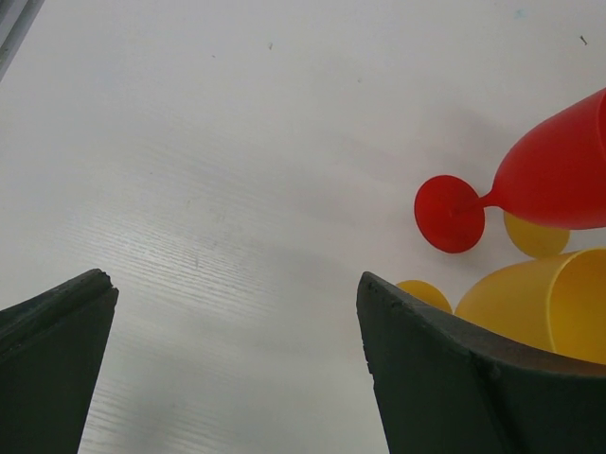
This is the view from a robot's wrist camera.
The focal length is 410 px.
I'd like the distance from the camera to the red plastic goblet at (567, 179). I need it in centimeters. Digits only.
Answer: 23.6
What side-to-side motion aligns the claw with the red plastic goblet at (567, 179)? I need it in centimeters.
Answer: right 19.1
